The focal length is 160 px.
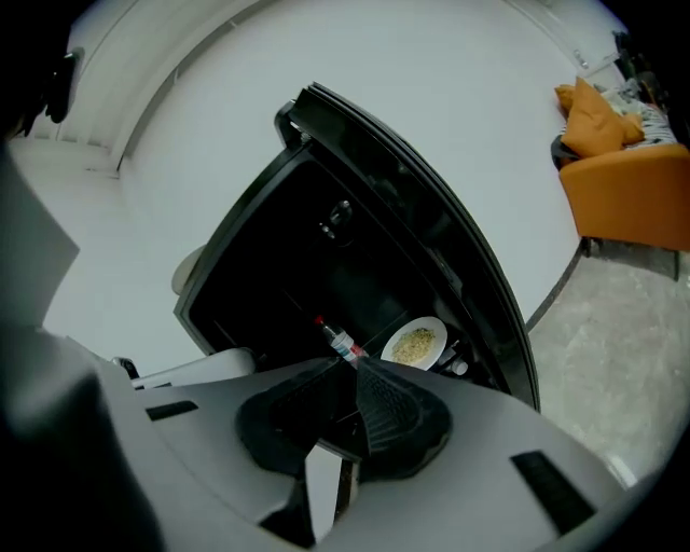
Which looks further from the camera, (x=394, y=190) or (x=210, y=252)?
(x=210, y=252)

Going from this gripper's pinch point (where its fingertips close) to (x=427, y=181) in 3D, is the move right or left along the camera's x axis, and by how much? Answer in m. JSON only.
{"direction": "right", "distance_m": 0.071}

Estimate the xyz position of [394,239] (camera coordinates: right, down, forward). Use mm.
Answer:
(53, -41, 175)

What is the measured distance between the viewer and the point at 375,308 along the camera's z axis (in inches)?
20.04

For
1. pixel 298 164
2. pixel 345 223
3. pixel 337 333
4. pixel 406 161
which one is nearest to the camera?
pixel 406 161

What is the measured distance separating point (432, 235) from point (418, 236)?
0.040 feet

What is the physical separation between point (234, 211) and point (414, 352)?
366 millimetres

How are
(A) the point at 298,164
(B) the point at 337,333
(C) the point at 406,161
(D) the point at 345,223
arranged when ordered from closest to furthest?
(C) the point at 406,161 < (A) the point at 298,164 < (D) the point at 345,223 < (B) the point at 337,333

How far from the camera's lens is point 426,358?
247 millimetres

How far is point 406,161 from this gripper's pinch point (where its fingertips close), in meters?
0.154

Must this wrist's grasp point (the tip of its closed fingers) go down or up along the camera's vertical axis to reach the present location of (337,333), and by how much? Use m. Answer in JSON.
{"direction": "down", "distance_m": 0.123}

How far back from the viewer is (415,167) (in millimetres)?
108

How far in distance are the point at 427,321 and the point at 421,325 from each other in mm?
17

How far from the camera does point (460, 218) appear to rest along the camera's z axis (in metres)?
0.112

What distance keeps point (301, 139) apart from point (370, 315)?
476 millimetres

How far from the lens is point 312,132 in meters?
0.123

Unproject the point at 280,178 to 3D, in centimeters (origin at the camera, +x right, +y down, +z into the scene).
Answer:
(-7.8, -11.7, 16.8)

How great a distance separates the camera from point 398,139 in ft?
0.342

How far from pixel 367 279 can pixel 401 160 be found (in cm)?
40.1

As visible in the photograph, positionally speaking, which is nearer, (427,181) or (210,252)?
(427,181)

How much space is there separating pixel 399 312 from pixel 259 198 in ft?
1.563

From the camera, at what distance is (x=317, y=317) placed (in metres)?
0.485

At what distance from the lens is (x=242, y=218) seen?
178mm

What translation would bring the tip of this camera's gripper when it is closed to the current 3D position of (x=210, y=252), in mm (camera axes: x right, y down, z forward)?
(-182, -87, 81)

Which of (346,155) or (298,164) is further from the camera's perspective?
(298,164)

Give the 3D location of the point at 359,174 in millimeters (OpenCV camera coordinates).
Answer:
(12, -91, 130)

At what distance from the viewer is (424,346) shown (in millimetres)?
270
